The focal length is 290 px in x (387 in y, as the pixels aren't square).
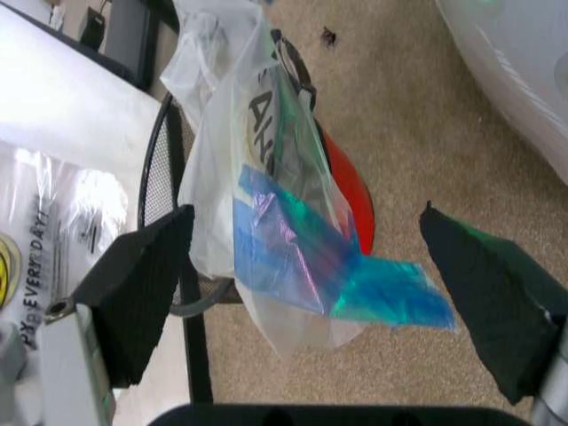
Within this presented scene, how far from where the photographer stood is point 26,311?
36.9cm

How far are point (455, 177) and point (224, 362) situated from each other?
0.483 m

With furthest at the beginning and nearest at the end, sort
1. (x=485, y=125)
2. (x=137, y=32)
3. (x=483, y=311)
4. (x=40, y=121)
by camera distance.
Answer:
1. (x=137, y=32)
2. (x=40, y=121)
3. (x=485, y=125)
4. (x=483, y=311)

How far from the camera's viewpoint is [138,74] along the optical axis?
1005 mm

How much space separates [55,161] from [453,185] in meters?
0.618

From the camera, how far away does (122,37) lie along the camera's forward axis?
1.009m

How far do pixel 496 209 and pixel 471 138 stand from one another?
3.13 inches

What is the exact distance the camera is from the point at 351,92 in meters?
0.517

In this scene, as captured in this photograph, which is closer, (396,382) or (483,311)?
(483,311)

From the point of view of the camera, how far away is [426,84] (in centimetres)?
43.8

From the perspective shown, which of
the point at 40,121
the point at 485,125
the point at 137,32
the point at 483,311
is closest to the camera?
the point at 483,311

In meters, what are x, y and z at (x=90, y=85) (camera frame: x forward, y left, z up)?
(0.657, 0.439, 0.221)

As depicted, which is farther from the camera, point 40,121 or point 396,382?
point 40,121

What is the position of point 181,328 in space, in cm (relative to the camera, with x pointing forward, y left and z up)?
(57.9, 20.0, -17.3)

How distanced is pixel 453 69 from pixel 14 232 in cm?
65.9

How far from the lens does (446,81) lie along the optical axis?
421mm

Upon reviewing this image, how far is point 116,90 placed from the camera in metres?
0.711

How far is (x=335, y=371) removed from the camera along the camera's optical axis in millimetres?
449

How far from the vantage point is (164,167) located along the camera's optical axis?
0.718m

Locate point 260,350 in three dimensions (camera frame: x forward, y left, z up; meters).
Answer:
(0.543, 0.039, -0.192)

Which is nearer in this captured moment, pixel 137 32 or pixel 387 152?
pixel 387 152

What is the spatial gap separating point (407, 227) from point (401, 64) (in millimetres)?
205

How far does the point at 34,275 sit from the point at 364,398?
0.483 m
